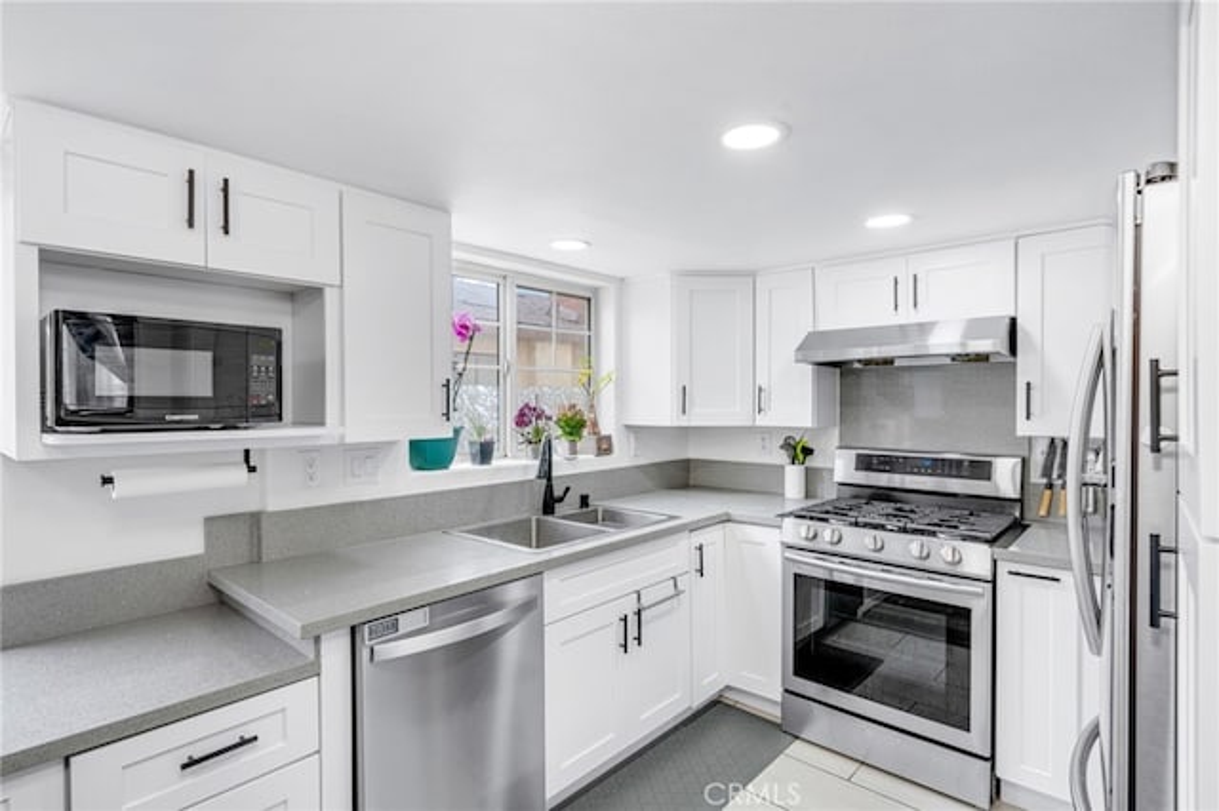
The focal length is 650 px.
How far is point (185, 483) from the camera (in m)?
1.725
